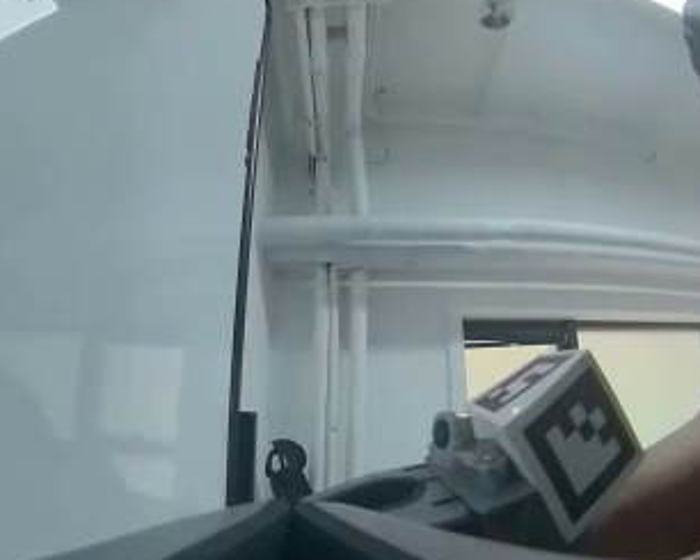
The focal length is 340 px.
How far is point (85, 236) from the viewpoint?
0.107 meters

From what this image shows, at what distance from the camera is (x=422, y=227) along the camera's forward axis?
5.640 feet

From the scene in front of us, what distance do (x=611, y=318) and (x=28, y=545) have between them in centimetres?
312.9

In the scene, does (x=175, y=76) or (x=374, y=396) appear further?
(x=374, y=396)

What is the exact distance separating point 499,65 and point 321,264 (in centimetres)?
182.3

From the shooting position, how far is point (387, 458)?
5.836 feet

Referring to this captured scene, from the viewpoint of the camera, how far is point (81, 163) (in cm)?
10.4

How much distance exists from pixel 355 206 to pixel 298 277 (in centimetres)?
61.2

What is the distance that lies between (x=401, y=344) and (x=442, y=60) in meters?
1.869

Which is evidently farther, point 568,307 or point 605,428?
point 568,307

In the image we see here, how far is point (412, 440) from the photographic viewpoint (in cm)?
183.3

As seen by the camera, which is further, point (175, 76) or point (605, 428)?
point (175, 76)

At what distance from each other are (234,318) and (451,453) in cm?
19.2

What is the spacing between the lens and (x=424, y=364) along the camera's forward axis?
2009 mm

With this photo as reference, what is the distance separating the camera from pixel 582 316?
2.339 metres

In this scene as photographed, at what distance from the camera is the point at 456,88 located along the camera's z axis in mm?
2353

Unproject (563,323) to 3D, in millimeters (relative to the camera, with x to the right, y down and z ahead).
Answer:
(1575, 277, 2384)

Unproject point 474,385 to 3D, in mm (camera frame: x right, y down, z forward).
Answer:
(833, 669, 2174)

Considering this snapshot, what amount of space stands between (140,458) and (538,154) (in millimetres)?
2921

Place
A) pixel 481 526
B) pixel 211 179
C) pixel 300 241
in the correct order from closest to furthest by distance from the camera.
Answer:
pixel 481 526 → pixel 211 179 → pixel 300 241

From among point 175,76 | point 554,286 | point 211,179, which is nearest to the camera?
point 175,76

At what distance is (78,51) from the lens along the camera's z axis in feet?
0.322

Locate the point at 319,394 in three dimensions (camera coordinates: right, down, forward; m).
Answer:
(-0.151, 0.590, 1.707)
